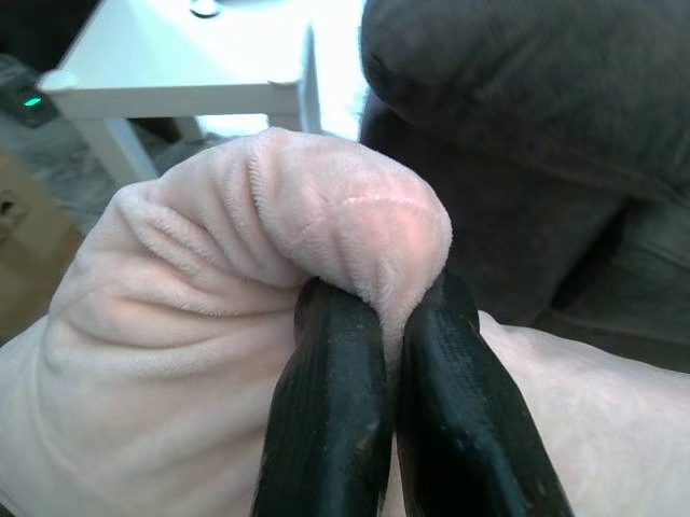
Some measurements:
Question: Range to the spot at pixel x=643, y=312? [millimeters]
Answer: about 409 mm

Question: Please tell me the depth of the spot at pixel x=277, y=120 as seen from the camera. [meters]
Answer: about 0.607 m

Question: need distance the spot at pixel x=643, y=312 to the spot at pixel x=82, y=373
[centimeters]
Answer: about 46.0 cm

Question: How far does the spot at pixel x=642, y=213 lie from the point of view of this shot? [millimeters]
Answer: about 357 mm

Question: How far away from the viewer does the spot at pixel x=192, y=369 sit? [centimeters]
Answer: about 10.7 cm

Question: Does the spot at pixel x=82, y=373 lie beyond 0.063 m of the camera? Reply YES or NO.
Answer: YES

